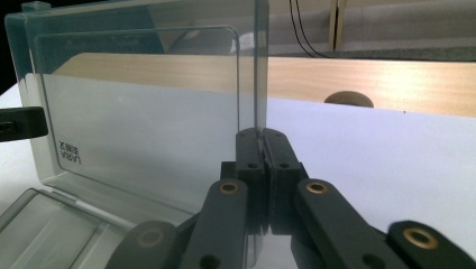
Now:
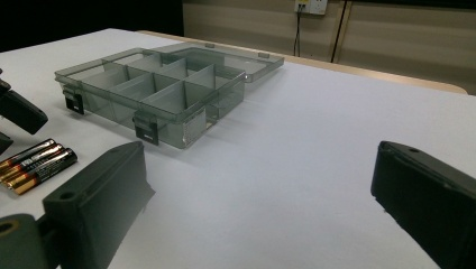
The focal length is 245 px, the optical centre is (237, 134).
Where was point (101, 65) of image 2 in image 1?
out of view
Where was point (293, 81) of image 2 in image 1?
[336, 178]
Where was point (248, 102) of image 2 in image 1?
out of view
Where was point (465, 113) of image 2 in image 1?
out of view
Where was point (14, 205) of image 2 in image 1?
out of view
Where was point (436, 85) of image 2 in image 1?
out of view
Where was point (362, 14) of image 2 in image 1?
out of view
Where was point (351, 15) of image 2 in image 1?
out of view
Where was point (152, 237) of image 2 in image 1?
out of view
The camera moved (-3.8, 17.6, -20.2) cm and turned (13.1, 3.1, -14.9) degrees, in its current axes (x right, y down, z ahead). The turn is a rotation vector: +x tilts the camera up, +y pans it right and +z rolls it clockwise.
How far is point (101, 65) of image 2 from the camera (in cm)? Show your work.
Match in image 1: out of view, so can't triangulate
Depth by eye ≈ 33.3 cm
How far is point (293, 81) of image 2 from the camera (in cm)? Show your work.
Match in image 1: (336, 178)
Lens distortion: small
Without the rotation = (336, 178) rotated by (-13.1, -3.1, 14.9) degrees = (305, 262)
Disparity in y = 262 − 81 = 181 px
Pixels from centre = 262 − 134 = 128 px
Depth = (focal length × move down − pixels from centre × move ahead) ÷ disparity = (245 × 17.6 − 128 × (-20.2)) ÷ 181 = (4312 − (-2585.6)) ÷ 181 = 6897.6 ÷ 181 = 38.1 cm
